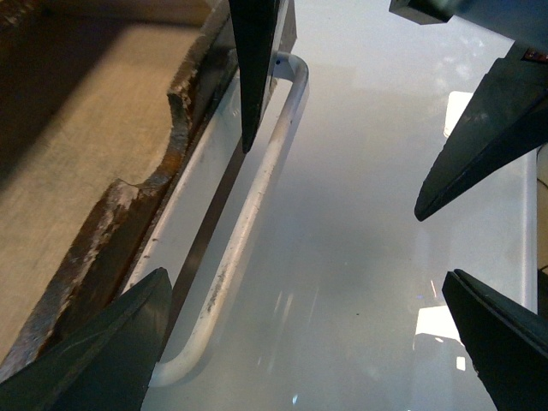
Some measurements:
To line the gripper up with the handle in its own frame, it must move 4.6 cm up.
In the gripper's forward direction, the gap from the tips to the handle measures 10.2 cm.
